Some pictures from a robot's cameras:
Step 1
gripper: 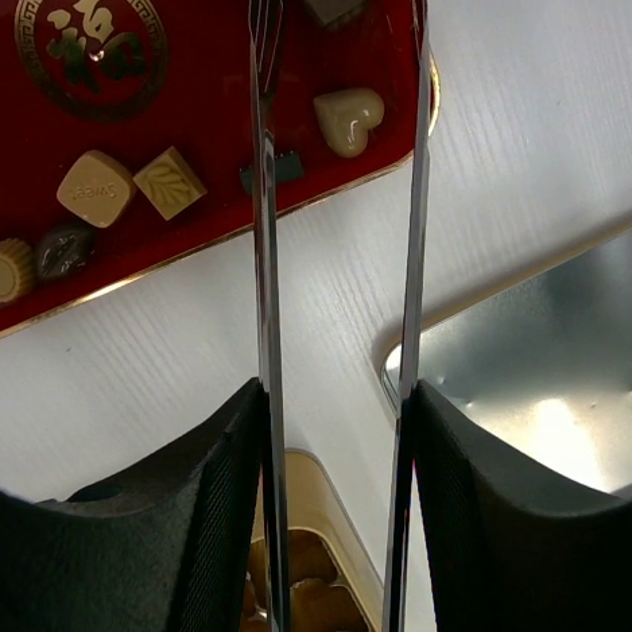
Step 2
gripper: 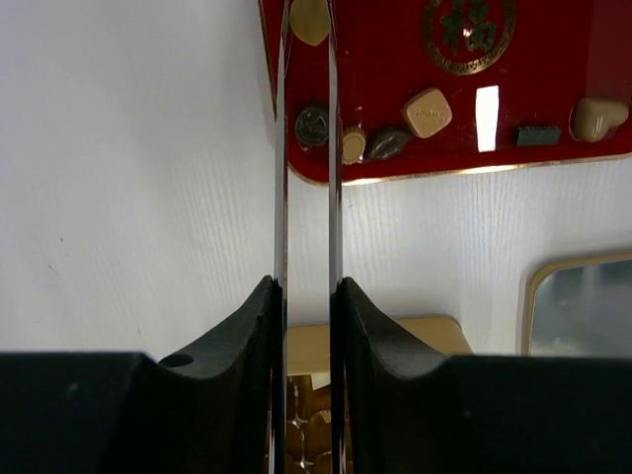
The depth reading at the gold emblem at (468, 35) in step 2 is 23.0 cm.
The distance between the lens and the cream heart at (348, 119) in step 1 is 21.5 cm.
